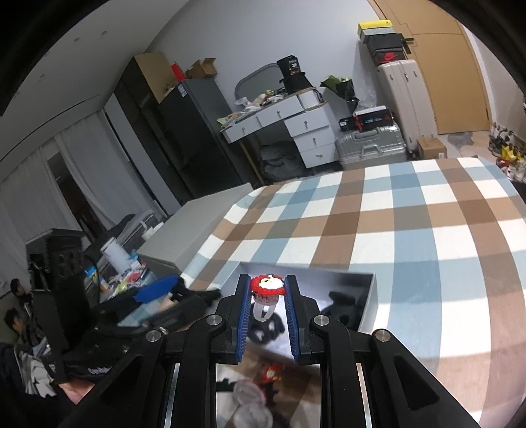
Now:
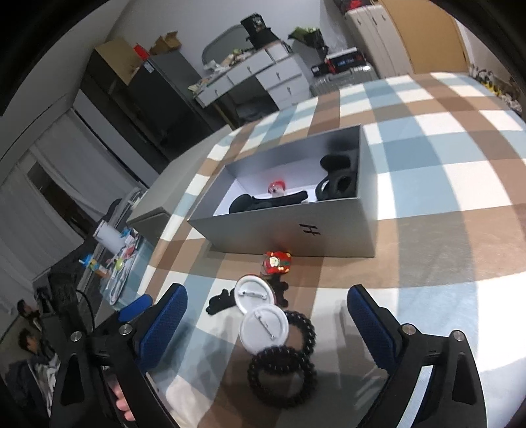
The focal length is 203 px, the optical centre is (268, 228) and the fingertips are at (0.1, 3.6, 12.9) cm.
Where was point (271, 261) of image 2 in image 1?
[267, 373]
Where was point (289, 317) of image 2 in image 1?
[274, 417]
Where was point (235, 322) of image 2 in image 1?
[230, 406]
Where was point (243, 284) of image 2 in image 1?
[242, 386]
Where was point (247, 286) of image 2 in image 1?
[245, 388]
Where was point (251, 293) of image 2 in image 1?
[247, 393]
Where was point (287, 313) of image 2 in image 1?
[274, 413]
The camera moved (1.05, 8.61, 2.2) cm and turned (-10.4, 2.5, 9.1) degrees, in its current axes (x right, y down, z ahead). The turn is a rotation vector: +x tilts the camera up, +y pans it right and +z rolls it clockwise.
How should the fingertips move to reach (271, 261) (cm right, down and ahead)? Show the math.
Same point in image 1: (267, 373)
Lens distortion: too large to triangulate
Depth by eye ~ 17.0 cm
Right of the camera = (x - centre x) * depth / focal length = (271 - 268) * 17.0 / 203 = 0.3 cm
Down from the camera = (y - centre y) * depth / focal length = (261 - 228) * 17.0 / 203 = 2.8 cm
Offset = (right, down, depth) - fingertips = (0.3, 2.8, 17.0) - (0.1, 3.6, 12.9) = (0.2, -0.8, 4.1) cm
If I closed now, would that point be between the fingertips? no
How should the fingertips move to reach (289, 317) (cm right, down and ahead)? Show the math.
Same point in image 1: (274, 417)
Lens distortion: too large to triangulate
Depth by eye ~ 14.2 cm
Right of the camera ~ 1.6 cm
Down from the camera ~ 6.8 cm
Offset = (right, down, depth) - fingertips = (1.6, 6.8, 14.2) - (0.1, 3.6, 12.9) = (1.5, 3.2, 1.3) cm
If I closed now, would that point be between the fingertips? no
